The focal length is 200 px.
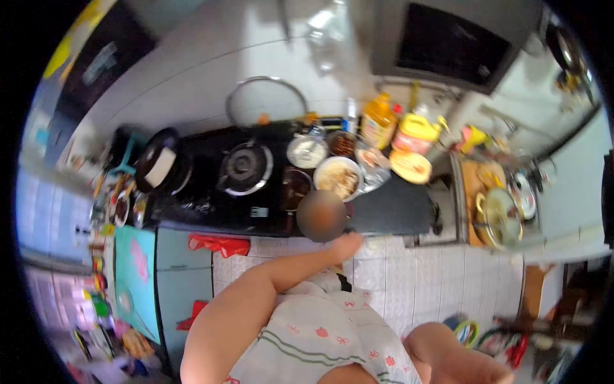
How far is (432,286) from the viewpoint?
128.3cm

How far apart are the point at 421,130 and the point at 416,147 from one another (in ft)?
0.292

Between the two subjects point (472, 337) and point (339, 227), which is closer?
point (339, 227)

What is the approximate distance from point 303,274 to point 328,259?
3.44 inches

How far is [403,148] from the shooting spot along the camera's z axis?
0.693 m

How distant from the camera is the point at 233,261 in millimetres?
1465

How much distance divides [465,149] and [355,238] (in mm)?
685

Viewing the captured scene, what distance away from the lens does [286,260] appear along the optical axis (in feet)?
1.444

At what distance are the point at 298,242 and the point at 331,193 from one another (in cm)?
87.8

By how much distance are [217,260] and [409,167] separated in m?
1.548

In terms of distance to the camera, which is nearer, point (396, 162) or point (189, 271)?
point (396, 162)

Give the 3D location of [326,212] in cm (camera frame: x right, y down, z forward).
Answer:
(2.9, 4.3, 67.5)

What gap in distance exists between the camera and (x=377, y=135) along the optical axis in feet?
2.244

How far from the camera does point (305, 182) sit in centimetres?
74.6

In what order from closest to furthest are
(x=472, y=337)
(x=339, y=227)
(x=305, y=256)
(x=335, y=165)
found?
1. (x=305, y=256)
2. (x=339, y=227)
3. (x=335, y=165)
4. (x=472, y=337)

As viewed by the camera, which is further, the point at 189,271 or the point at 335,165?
the point at 189,271

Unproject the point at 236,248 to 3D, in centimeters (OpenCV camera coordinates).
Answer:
(-54.7, 32.4, 120.9)

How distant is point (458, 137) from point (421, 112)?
0.971 ft

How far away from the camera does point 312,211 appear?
68.4cm

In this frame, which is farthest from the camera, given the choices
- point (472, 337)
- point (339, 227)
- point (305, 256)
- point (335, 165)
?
point (472, 337)

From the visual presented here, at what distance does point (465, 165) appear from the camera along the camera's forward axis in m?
0.707

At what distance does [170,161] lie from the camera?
57.5cm

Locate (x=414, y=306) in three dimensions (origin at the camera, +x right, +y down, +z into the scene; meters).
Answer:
(0.764, 0.854, 1.266)
